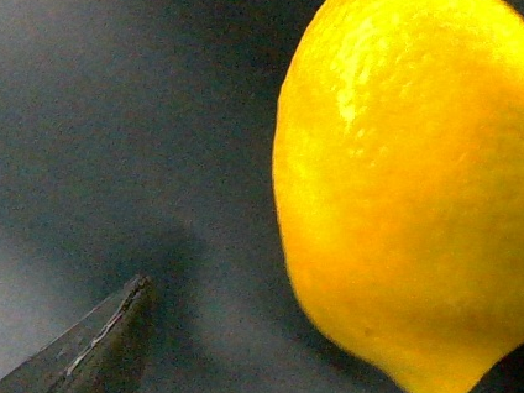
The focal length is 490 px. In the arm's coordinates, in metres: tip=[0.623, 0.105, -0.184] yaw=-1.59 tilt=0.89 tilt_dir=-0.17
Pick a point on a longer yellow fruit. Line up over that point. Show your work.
Longer yellow fruit: pixel (429, 160)
Where the gripper would land: (349, 295)
Offset right in the image ≈ 0.004 m
Offset up in the image ≈ 0.016 m
Image right, in the arm's axes = (cos(yaw), sin(yaw)) = (cos(-1.59), sin(-1.59)) = (-0.019, -1.000)
Image up, in the arm's axes = (-sin(yaw), cos(yaw)) = (1.000, -0.019)
Move = offset right × image right + offset up × image up = 0.004 × (-0.019, -1.000) + 0.016 × (1.000, -0.019) = (0.016, -0.004) m
New position = tip + move = (0.623, 0.105) + (0.016, -0.004) = (0.639, 0.101) m
Distance to move = √(0.016² + (-0.004)²) = 0.016 m
Lined up already (within 0.02 m)? 0.016 < 0.02, so yes
